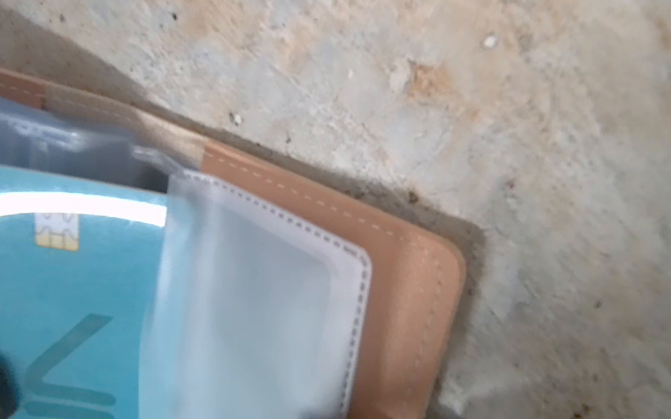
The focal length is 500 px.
1. State how much farther from the camera the spot at 124,126 is than the spot at 521,145.
1.3 in
2. What's the z-distance of the teal VIP credit card @ 56,343 from the camera?
4.8 in
3. Where along the depth axis is the tan card holder @ 408,312, counting from the camera?
3.7 in
4. How far away does the spot at 289,323 sit from the point where this was shot?
4.1 in
5. How far does the spot at 312,137 lie from the point of view of this shot?
4.0 in
6. what is distance between the tan card holder @ 408,312 and the teal VIP credit card @ 56,343
3.3 in
